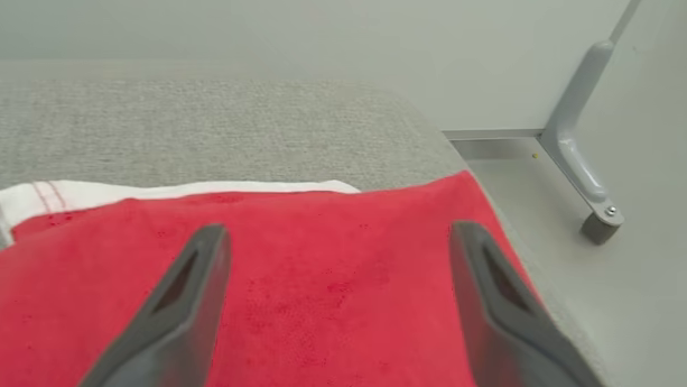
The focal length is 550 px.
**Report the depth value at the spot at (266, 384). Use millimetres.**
164 millimetres.

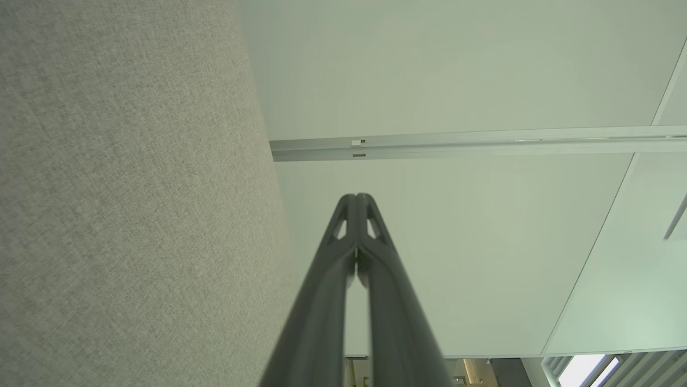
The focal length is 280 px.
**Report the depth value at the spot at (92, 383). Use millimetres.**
145 millimetres.

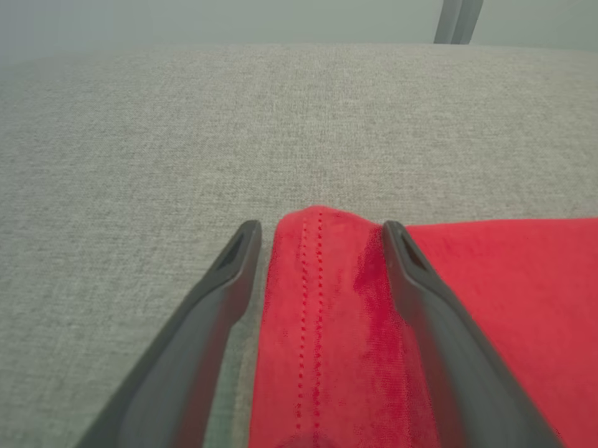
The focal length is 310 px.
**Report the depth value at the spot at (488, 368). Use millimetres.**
58 millimetres.

